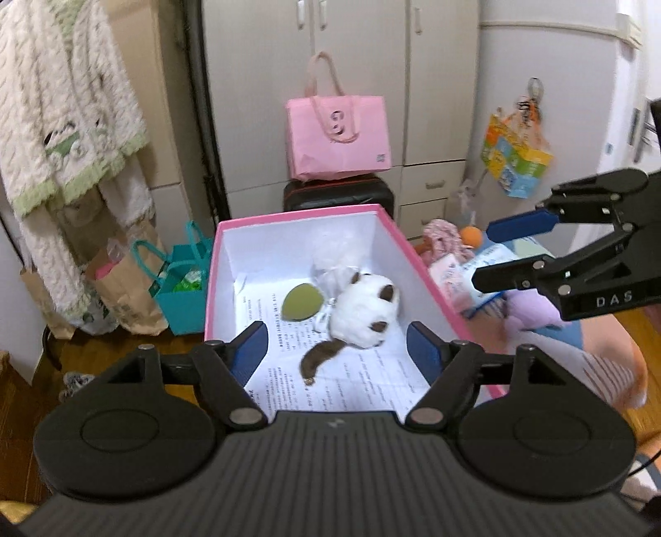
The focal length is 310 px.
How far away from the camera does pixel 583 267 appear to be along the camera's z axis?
0.396 feet

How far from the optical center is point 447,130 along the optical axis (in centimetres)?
115.9

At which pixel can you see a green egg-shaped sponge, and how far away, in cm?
(301, 303), 35.9 cm

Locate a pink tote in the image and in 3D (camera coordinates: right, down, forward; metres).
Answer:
(339,136), at (0.017, -0.372, 0.925)

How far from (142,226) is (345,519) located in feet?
3.865

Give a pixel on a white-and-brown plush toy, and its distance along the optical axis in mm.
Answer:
(364, 313), 314 mm

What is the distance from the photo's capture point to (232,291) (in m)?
0.386

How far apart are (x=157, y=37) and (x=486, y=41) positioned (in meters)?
1.260

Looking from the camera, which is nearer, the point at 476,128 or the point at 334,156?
the point at 334,156

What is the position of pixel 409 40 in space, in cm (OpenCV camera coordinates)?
(27.1, -76.9, 88.9)

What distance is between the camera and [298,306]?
359 millimetres

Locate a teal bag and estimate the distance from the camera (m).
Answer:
(181, 281), 0.966 m

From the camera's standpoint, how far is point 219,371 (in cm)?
8.3

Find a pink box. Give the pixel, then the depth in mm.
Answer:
(298, 214), 377 mm

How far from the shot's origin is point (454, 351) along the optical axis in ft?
0.346

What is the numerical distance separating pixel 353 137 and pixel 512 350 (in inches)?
31.40

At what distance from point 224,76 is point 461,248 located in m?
0.846

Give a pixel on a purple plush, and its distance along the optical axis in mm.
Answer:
(533, 313), 339 mm

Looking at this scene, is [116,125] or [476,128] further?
[476,128]

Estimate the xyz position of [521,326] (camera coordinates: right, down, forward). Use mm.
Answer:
(246, 93, 342)

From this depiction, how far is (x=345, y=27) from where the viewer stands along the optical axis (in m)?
0.812

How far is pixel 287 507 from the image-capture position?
0.111 ft

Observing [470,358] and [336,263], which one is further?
[336,263]
